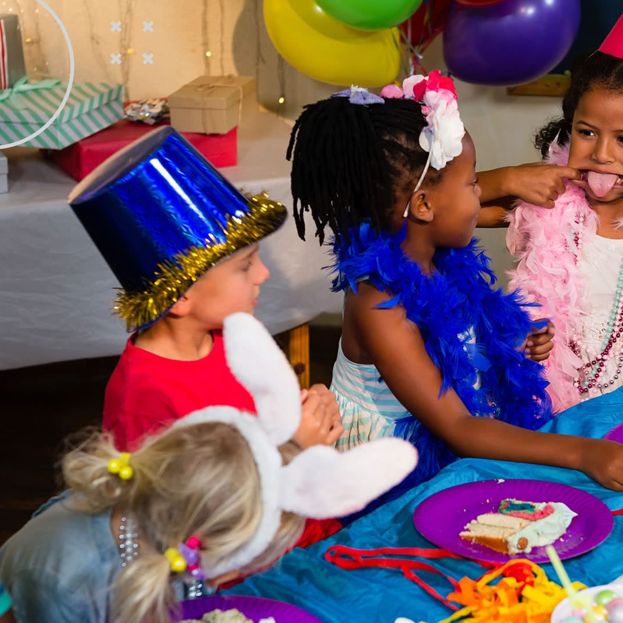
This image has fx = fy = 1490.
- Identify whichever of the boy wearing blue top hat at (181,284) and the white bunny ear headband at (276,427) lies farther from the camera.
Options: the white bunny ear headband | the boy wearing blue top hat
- the boy wearing blue top hat
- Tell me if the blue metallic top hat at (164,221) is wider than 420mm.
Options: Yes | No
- No
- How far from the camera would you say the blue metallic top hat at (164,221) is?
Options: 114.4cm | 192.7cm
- 192.7cm
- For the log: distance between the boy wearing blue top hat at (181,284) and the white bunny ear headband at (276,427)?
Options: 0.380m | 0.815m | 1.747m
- 0.380m
